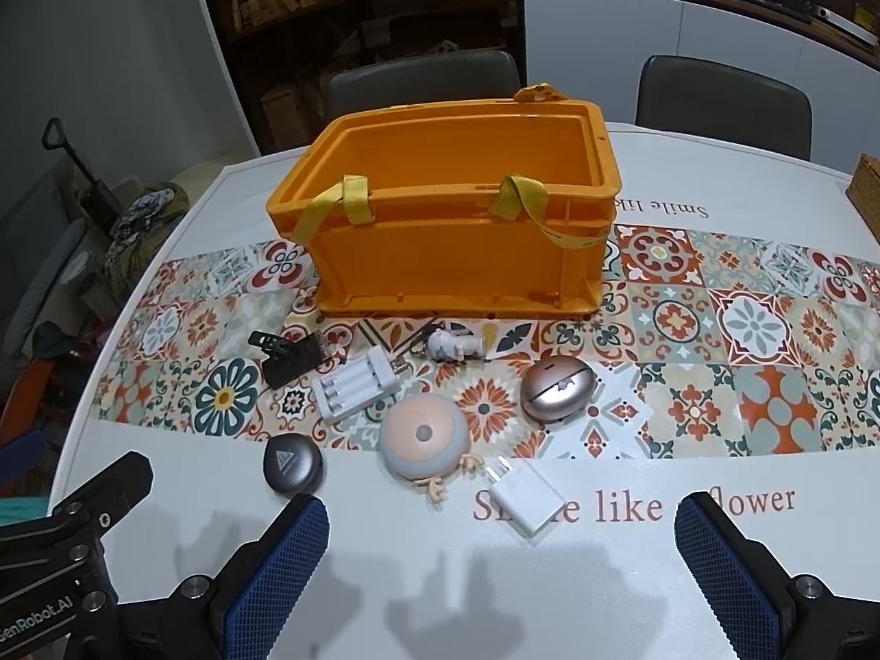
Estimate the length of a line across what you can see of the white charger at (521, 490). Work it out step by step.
Real span ~ 4.7 cm
Edges: (504, 471), (548, 520)
Apparent span = sqrt((548 - 504)**2 + (520 - 471)**2) = 66 px
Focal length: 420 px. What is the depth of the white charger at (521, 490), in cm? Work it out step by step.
Distance from the camera = focal length * real span / apparent span = 420 * 4.7 / 66 = 29.9 cm
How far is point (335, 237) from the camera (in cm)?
32.5
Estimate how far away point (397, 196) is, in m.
0.288
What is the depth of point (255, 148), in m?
1.041
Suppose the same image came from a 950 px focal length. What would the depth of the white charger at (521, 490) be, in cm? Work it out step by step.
Distance from the camera = focal length * real span / apparent span = 950 * 4.7 / 66 = 67.7 cm
